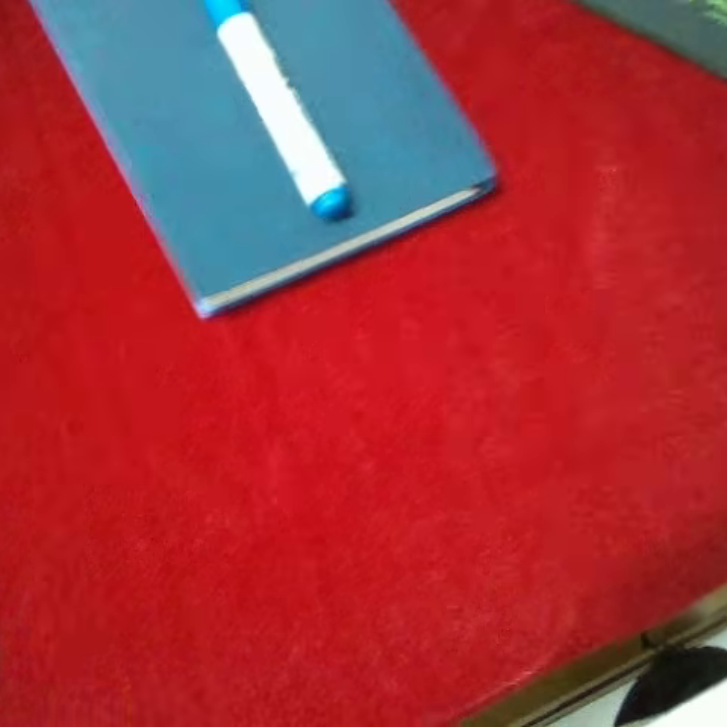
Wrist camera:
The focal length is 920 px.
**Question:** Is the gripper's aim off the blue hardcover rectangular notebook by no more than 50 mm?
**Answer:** no

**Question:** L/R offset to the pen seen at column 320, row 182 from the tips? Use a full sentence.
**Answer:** Seen from the wrist camera, the pen is offset from the fingertips by 8 mm to the left.

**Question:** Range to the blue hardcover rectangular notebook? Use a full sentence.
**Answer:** The camera sees the blue hardcover rectangular notebook at a depth of 417 mm.

